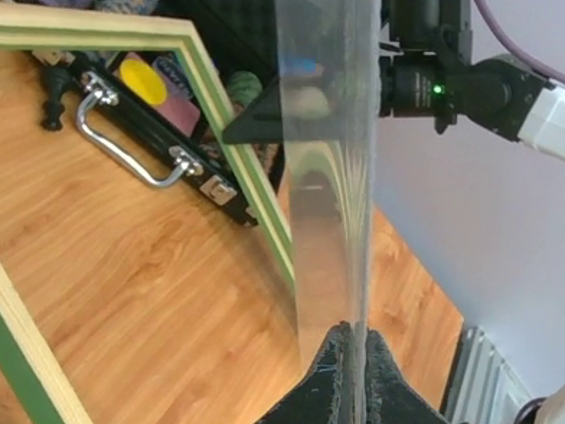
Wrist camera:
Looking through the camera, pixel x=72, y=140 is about 0.560m away.
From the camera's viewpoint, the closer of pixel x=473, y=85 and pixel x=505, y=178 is pixel x=473, y=85.
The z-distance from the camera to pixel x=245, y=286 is 0.617m.
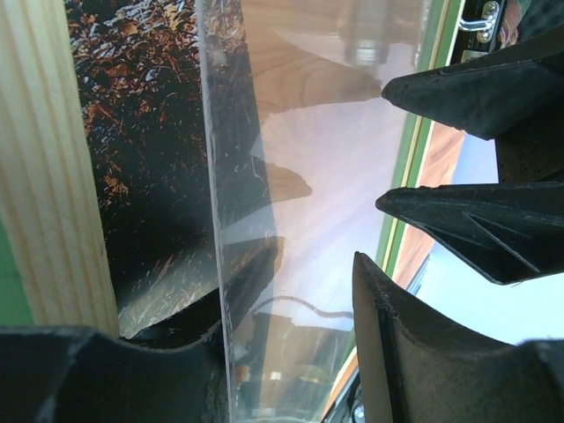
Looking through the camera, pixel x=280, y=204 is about 0.186m away.
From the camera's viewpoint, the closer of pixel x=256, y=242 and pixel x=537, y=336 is pixel x=256, y=242.
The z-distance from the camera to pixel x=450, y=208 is 0.156m.
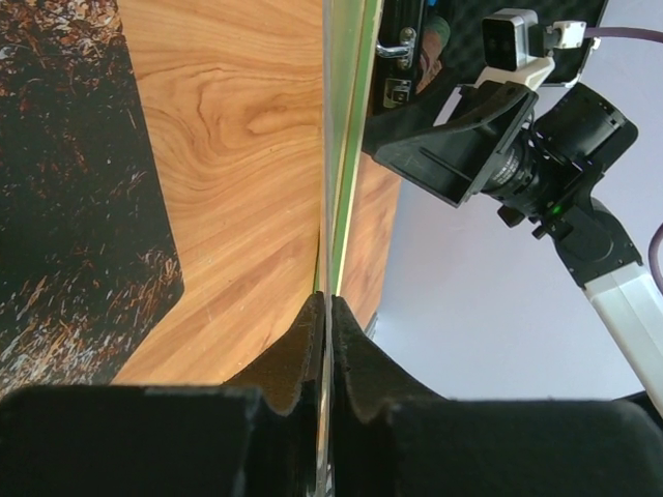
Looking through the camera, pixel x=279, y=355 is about 0.093m away.
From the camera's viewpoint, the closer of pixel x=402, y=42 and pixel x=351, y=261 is pixel x=402, y=42.
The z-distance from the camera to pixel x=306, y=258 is 0.361m.
